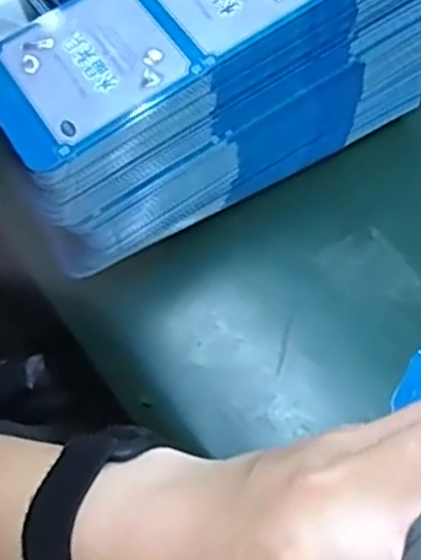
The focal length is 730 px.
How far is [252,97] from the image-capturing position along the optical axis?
377mm

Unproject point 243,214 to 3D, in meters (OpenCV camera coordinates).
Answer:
(0.020, -0.040, 0.445)

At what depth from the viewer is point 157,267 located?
17.19 inches

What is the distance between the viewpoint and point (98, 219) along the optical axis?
38.1 cm

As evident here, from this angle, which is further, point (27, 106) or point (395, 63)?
point (395, 63)

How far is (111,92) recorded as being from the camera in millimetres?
350

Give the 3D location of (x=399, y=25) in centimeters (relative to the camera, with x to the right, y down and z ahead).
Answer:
(10.7, -14.5, 40.1)

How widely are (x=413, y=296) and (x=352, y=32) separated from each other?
0.500ft

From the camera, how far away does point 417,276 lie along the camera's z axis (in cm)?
41.9

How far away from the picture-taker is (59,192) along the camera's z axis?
0.353m

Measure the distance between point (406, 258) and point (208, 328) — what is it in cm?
12.3

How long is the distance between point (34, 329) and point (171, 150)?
1.087 feet

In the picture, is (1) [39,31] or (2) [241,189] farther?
(2) [241,189]

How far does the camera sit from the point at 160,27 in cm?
35.7

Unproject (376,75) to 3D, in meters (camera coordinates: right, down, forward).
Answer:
(0.098, -0.122, 0.423)

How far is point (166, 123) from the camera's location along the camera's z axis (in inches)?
14.17

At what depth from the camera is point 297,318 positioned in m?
0.419

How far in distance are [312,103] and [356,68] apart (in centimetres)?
3.3

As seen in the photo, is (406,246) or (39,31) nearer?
(39,31)

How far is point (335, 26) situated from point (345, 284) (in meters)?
0.145

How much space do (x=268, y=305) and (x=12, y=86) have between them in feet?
0.593
